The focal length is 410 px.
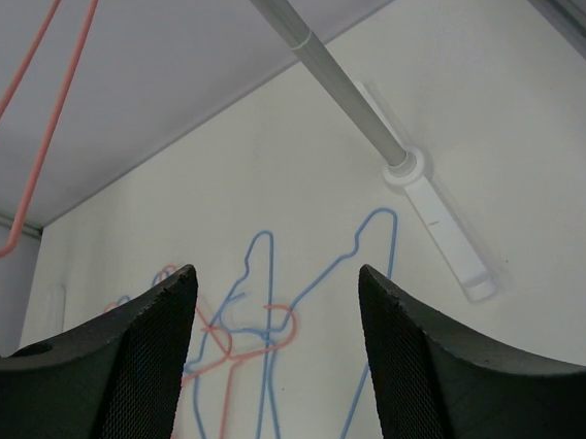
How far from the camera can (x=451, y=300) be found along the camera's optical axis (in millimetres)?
435

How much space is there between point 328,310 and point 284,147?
0.293m

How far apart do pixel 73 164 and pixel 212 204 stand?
1.366ft

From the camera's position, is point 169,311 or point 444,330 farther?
point 169,311

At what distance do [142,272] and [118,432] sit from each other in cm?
70.1

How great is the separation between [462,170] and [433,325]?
1.448 feet

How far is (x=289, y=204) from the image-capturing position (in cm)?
61.4

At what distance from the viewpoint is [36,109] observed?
2.540 feet

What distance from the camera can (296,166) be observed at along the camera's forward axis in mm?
640

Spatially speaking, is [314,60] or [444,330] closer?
[444,330]

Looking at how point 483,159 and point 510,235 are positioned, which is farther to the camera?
point 483,159

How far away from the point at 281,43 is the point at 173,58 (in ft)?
0.657

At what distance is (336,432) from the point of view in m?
0.439

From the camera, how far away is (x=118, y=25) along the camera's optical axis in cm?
67.0

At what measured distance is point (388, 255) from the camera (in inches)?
19.47

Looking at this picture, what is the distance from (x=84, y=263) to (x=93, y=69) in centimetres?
39.8

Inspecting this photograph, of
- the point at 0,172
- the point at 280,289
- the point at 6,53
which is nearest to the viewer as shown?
the point at 280,289

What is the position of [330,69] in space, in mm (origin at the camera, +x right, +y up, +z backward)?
(33, 134, -359)

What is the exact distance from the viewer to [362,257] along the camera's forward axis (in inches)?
20.17

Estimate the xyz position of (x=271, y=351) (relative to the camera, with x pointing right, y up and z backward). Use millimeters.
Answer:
(-27, -171, -523)

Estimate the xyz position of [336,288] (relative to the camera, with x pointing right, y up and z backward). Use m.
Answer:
(0.055, -0.087, -0.514)

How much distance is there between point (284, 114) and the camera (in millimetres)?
710

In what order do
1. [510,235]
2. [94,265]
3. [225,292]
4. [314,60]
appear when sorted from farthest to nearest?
[94,265], [225,292], [510,235], [314,60]
